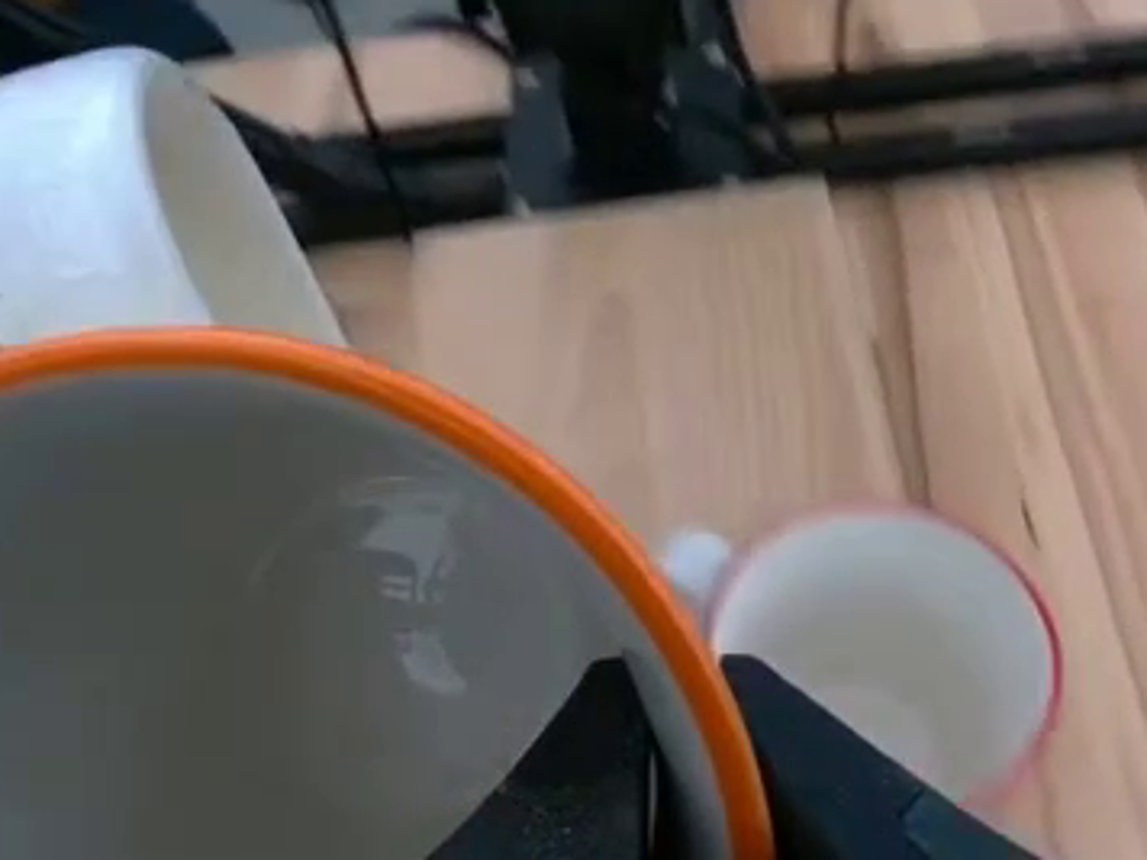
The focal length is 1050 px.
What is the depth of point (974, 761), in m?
0.245
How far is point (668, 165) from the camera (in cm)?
52.3
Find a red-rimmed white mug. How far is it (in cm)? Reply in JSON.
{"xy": [871, 597], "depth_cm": 28.2}
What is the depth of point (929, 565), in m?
0.272
